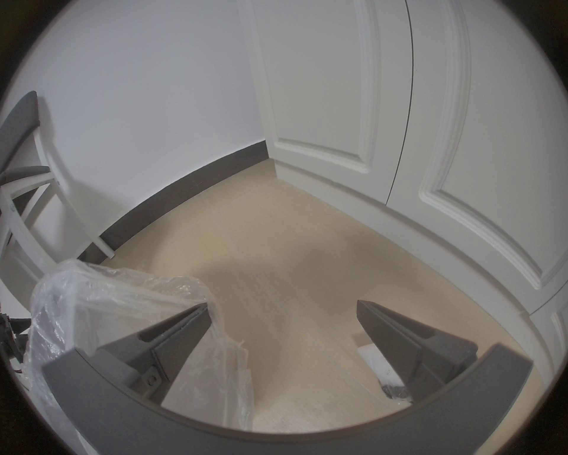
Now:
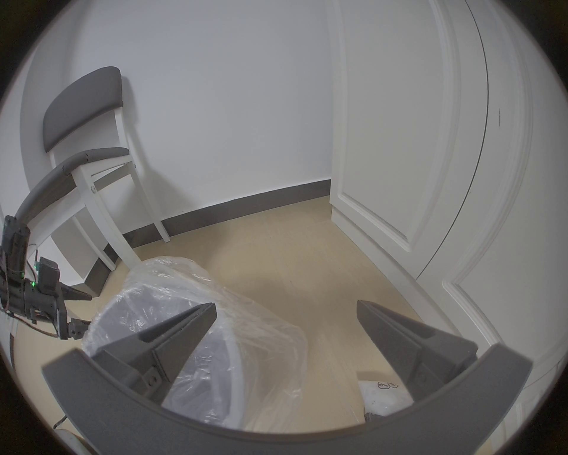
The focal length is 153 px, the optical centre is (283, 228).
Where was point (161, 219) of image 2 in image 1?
[99, 234]
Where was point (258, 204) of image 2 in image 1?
[196, 185]
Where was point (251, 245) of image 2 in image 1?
[193, 228]
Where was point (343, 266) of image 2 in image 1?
[299, 218]
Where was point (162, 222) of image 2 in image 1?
[101, 237]
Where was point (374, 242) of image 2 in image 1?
[326, 180]
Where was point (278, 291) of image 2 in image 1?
[230, 268]
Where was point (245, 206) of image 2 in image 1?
[182, 190]
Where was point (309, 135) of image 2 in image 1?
[234, 96]
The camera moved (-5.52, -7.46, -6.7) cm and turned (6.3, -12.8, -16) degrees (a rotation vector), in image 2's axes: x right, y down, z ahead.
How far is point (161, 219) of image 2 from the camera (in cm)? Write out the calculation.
Match in image 1: (99, 234)
Lens distortion: too large to triangulate
Depth ≈ 58.0 cm
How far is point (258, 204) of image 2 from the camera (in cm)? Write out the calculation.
Match in image 1: (196, 185)
Lens distortion: too large to triangulate
Depth ≈ 71.7 cm
